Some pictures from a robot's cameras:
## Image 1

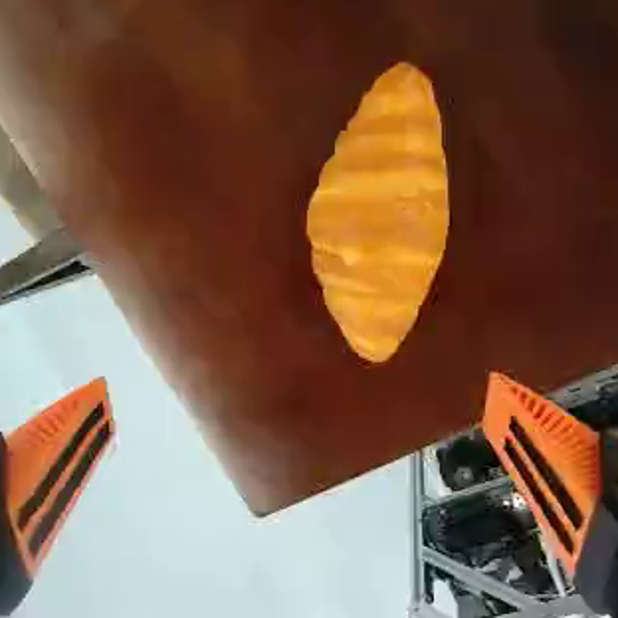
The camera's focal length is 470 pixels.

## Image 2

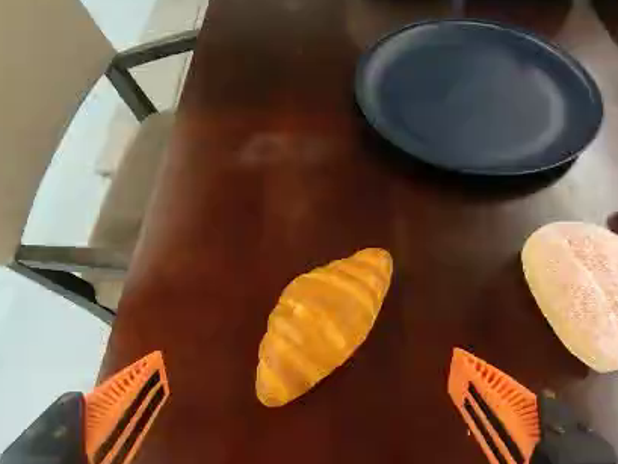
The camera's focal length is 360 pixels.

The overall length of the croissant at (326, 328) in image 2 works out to 0.134 meters.
